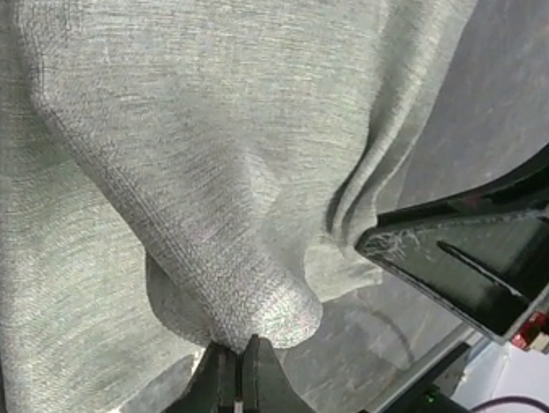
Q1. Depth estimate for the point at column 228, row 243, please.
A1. 142 millimetres.

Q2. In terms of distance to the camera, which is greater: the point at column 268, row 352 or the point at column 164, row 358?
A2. The point at column 164, row 358.

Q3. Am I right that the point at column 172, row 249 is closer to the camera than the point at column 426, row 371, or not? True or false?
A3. True.

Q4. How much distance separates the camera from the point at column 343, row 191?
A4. 303 millimetres.

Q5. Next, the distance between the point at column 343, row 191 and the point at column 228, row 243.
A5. 167 millimetres.

